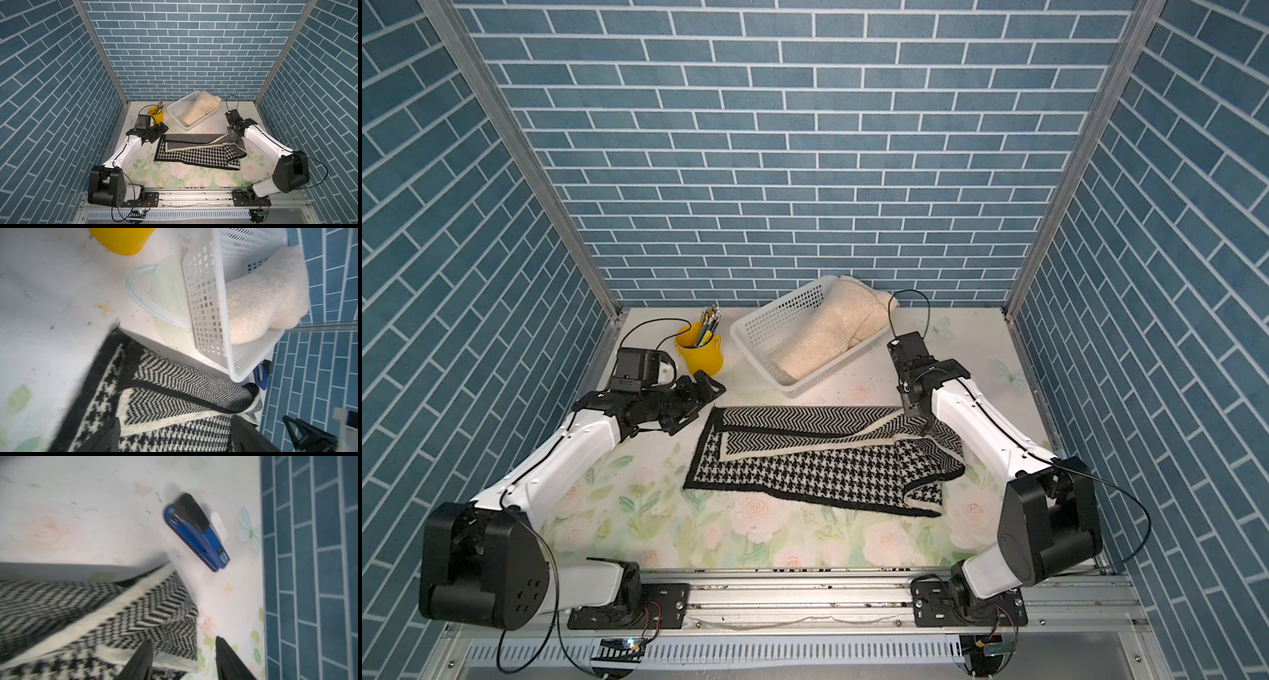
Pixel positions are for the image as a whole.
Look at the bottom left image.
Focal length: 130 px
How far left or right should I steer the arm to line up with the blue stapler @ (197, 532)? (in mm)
About 28 millimetres to the right.

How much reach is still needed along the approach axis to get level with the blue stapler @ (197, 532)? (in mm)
That'd be 152 millimetres.

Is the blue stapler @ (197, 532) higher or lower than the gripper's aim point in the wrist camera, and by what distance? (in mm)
A correction of 49 millimetres up.

